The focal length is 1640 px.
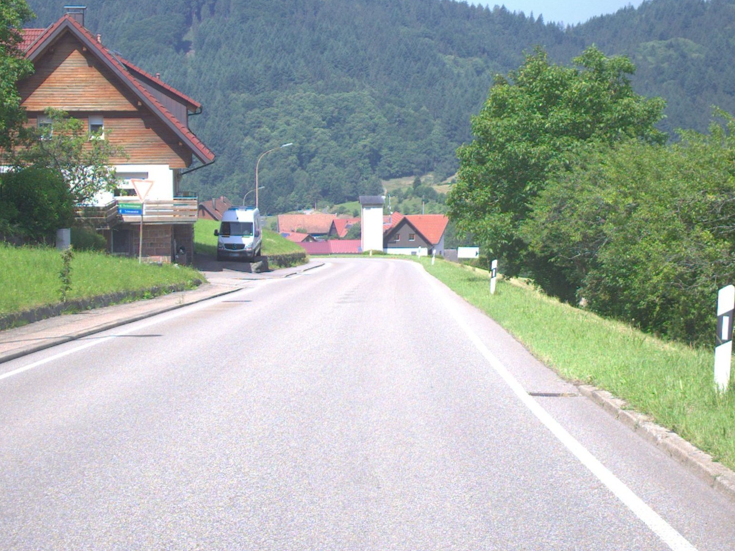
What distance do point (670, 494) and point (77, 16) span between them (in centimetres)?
6782

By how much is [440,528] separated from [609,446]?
4.04 meters

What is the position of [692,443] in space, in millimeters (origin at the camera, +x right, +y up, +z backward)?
(2366, -1217, -12025)

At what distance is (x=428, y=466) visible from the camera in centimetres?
1137

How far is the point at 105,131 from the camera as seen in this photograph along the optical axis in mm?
67990

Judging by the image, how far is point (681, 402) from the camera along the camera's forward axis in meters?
13.4

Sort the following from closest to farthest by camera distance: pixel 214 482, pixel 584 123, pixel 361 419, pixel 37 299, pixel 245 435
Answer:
pixel 214 482, pixel 245 435, pixel 361 419, pixel 37 299, pixel 584 123

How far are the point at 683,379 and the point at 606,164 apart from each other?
34094mm

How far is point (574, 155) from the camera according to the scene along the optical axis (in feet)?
180

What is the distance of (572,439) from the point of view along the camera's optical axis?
42.7 ft

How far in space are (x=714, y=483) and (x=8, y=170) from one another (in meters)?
56.3

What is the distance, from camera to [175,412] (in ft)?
49.3

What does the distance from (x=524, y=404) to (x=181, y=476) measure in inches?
227

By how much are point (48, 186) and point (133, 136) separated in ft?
56.4

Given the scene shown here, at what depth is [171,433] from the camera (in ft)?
43.4

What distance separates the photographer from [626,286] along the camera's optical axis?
5238cm

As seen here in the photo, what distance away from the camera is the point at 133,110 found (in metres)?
76.6

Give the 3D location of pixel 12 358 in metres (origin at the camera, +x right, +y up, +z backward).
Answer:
(-4.61, -1.08, -21.34)

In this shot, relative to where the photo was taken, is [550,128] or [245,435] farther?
[550,128]

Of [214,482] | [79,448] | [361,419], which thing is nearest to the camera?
[214,482]

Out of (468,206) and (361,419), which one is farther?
(468,206)

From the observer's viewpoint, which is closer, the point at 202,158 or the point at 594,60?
the point at 594,60

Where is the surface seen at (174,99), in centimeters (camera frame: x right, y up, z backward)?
(-890, 808, -7584)
